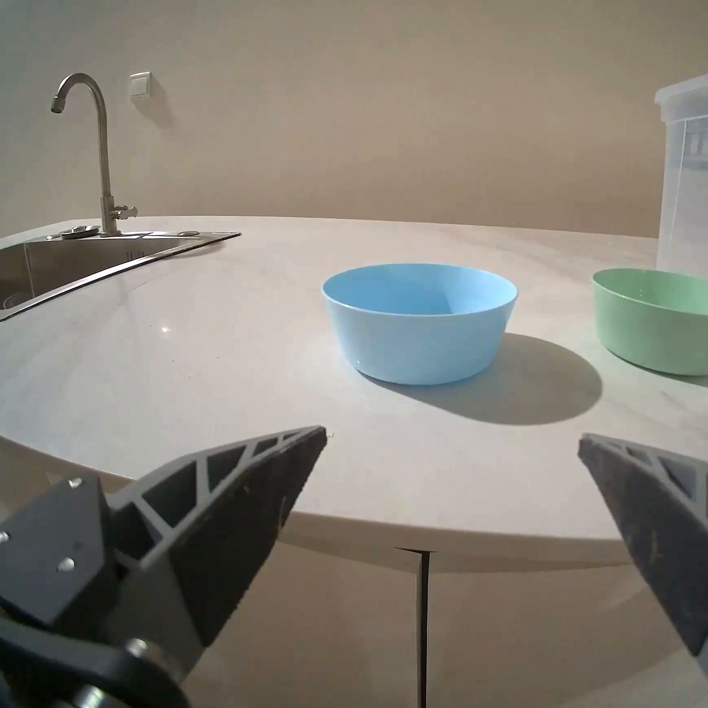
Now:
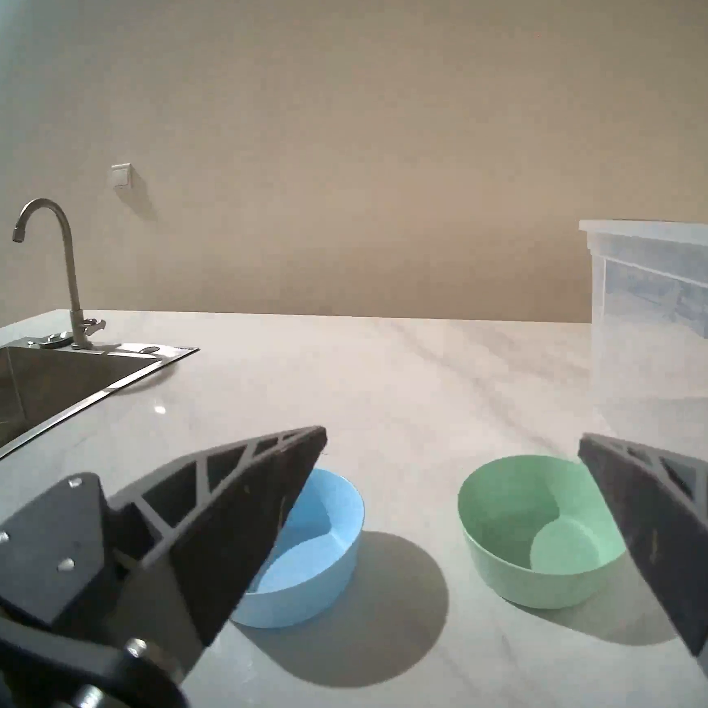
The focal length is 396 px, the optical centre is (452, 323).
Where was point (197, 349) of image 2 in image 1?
[237, 234]
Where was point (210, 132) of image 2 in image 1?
[237, 37]
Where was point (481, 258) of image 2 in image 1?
[512, 175]
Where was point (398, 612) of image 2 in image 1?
[551, 377]
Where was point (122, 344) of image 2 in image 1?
[154, 232]
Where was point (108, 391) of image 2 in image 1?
[148, 259]
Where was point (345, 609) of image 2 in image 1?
[496, 376]
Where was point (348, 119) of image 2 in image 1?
[382, 26]
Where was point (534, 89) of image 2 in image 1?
[573, 7]
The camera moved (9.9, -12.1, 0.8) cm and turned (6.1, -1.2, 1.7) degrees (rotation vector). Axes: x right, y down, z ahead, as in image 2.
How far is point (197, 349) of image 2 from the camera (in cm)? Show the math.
Match in image 1: (237, 234)
Lens distortion: too large to triangulate
Estimated depth ≈ 68.1 cm
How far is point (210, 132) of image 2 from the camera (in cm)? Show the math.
Match in image 1: (237, 37)
Lens distortion: too large to triangulate
Estimated depth ≈ 106.7 cm
